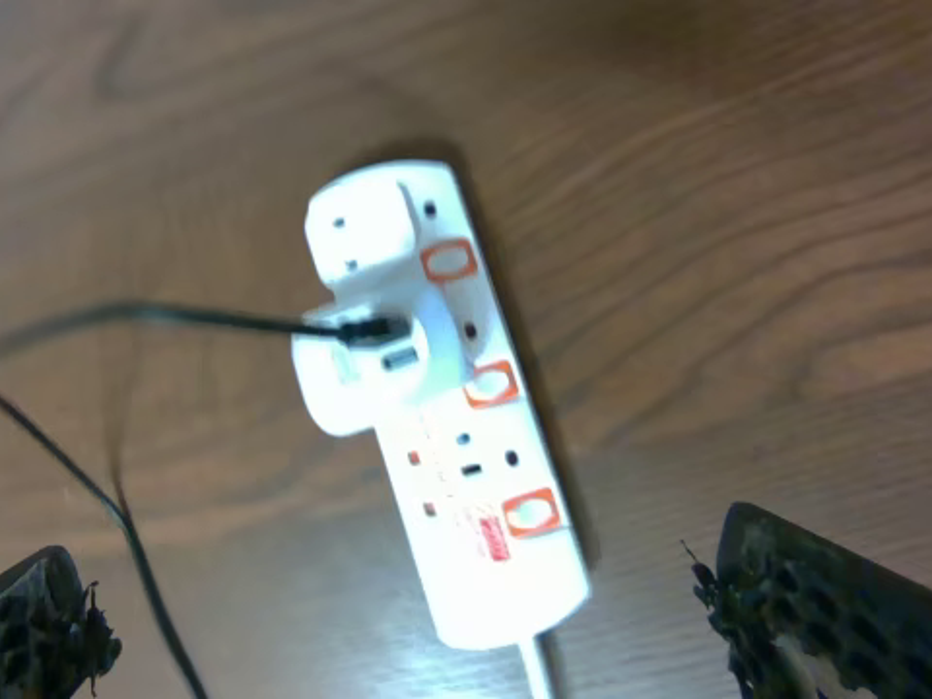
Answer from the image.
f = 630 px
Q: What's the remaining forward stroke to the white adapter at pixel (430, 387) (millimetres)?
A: I'd say 140 millimetres.
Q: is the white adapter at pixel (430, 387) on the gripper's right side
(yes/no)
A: Yes.
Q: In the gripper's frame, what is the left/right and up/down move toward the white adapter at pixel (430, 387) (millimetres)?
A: Shift 20 millimetres right and 43 millimetres down.
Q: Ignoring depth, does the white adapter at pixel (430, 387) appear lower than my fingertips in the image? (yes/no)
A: No.
